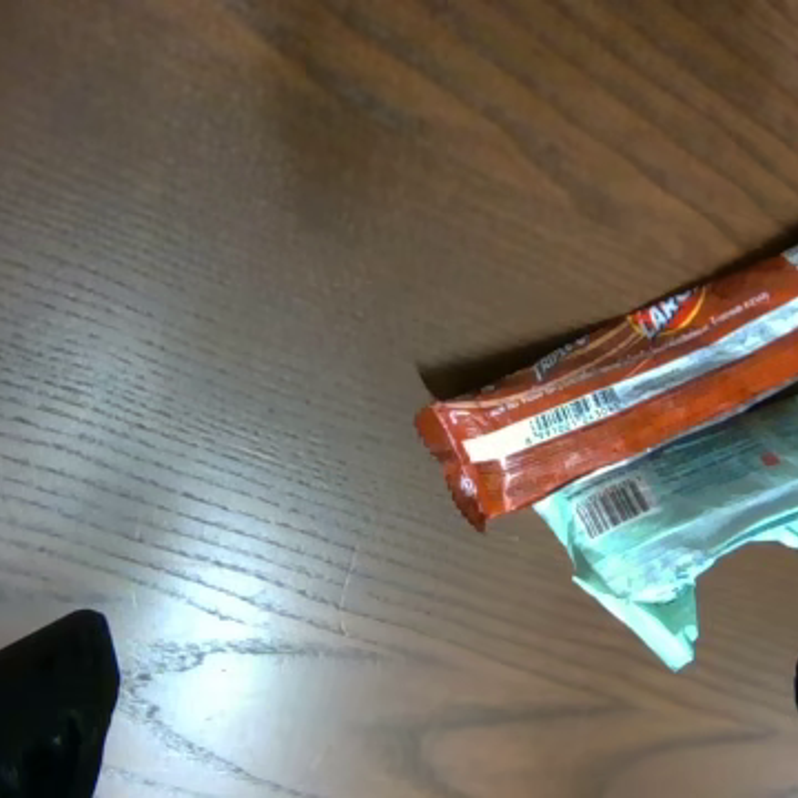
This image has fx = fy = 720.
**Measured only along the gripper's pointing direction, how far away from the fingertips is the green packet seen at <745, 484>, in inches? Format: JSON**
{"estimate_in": 5.4}

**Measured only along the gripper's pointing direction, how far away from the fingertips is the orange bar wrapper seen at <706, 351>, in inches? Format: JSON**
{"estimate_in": 6.1}

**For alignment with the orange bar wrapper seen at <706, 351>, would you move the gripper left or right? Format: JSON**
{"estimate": "right"}

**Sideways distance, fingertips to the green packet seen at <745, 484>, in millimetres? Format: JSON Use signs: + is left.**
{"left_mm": -100}

